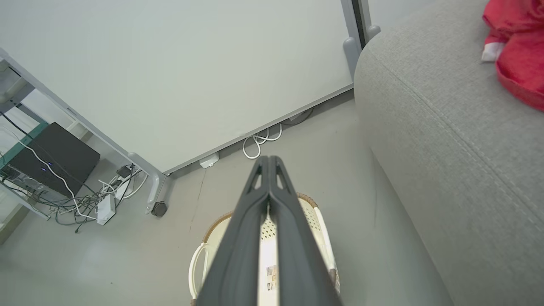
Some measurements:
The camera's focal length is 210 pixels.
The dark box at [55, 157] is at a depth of 151.3 centimeters.
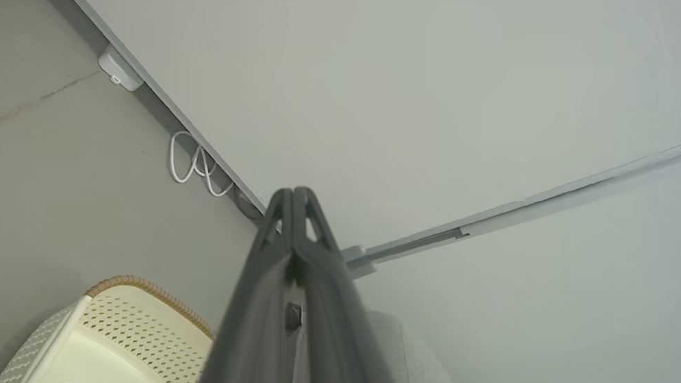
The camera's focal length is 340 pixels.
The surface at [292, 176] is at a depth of 82.2 centimeters.
